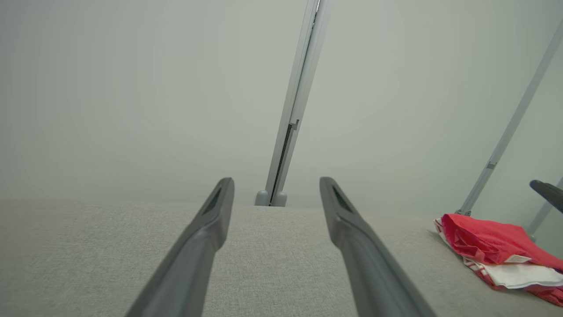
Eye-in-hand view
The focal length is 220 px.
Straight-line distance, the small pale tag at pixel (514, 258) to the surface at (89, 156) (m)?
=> approx 0.979 metres
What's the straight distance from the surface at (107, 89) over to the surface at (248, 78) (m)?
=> It's about 0.361 metres.
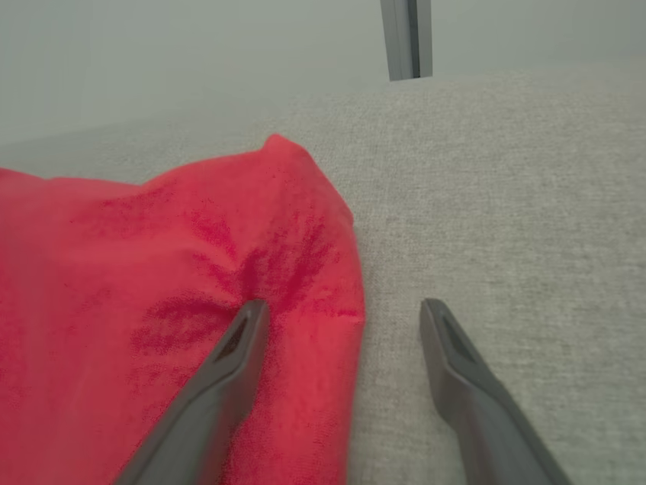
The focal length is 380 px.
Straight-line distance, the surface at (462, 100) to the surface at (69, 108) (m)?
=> approx 0.826 metres
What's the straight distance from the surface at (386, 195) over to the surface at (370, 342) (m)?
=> It's about 0.071 metres.
